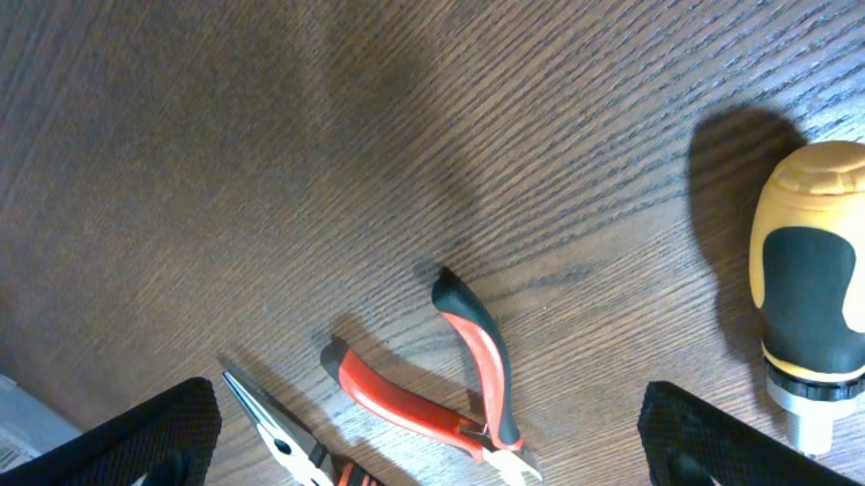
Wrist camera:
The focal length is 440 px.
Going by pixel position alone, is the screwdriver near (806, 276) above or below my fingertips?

Above

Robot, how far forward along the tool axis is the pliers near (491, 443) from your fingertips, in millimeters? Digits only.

60

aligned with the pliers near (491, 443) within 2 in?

No

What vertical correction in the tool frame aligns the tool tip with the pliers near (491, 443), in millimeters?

82 down

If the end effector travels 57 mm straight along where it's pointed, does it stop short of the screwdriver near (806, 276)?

No

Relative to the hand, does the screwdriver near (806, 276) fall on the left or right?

right

